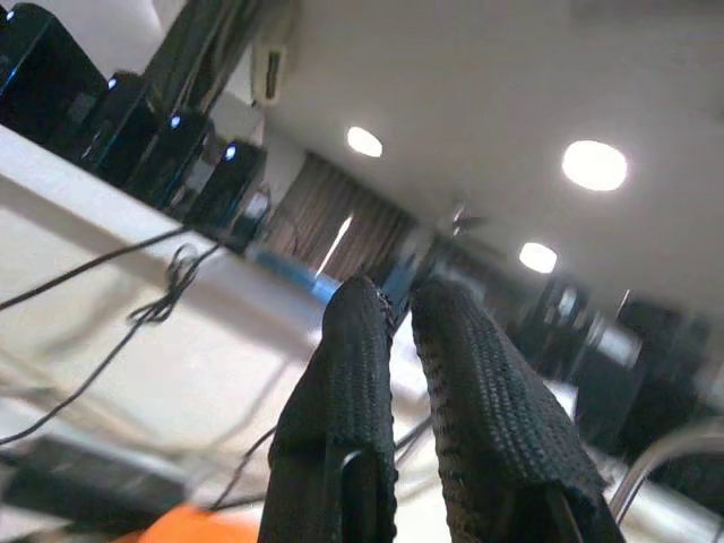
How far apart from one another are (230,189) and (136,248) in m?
0.108

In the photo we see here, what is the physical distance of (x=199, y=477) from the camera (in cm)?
41.2

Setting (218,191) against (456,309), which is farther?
(218,191)

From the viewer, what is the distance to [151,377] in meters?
0.421

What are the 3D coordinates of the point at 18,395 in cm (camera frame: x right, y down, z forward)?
(-30.2, 10.3, 39.4)

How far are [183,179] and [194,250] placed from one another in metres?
0.101

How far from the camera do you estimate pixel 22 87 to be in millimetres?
413

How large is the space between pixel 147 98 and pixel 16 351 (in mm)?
270

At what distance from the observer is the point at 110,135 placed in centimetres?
45.1

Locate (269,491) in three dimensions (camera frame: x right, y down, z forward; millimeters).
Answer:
(-13, 30, 62)

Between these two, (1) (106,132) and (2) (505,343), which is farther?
(1) (106,132)

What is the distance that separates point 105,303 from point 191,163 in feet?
0.532

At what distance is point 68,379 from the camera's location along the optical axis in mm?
405

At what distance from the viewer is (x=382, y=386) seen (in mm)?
68

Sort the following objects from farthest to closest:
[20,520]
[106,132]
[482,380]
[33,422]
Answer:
[106,132], [33,422], [20,520], [482,380]

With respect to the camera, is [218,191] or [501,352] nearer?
[501,352]

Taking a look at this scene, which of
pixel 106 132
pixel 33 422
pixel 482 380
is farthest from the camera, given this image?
pixel 106 132

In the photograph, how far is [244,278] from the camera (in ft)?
1.374

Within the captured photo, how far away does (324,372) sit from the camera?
0.069m

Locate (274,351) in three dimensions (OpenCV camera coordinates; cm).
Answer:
(-9.0, 7.4, 44.9)

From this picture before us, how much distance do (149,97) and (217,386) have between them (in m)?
0.303

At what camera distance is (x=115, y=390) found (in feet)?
1.360

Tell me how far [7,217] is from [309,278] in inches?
10.70
